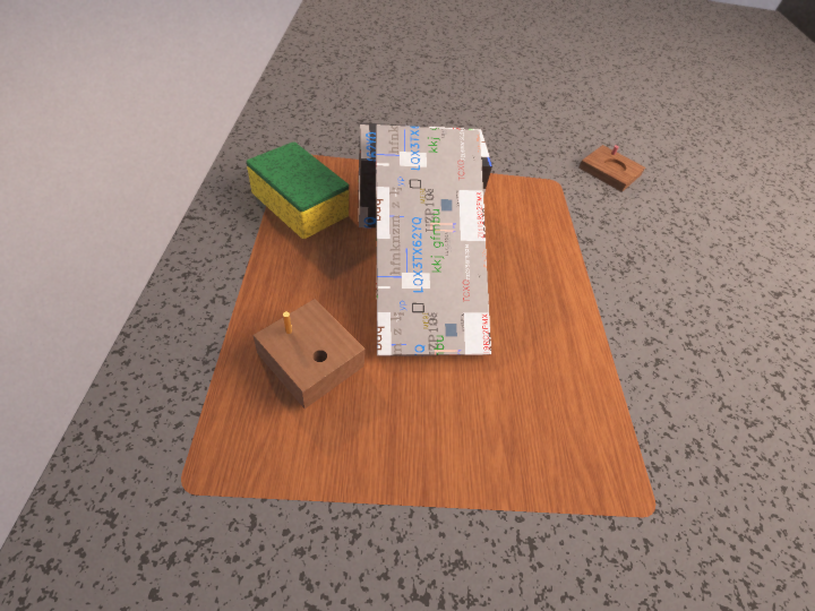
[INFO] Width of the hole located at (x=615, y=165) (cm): 2.7 cm
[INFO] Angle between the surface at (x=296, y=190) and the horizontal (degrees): 0 deg
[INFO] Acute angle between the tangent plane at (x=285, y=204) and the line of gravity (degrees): 2 deg
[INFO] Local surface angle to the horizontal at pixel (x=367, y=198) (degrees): 90 deg
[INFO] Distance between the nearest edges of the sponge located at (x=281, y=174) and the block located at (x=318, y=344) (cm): 9.5 cm
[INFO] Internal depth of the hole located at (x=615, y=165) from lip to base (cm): 0.4 cm
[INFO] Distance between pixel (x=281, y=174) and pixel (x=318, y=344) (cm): 19.2 cm
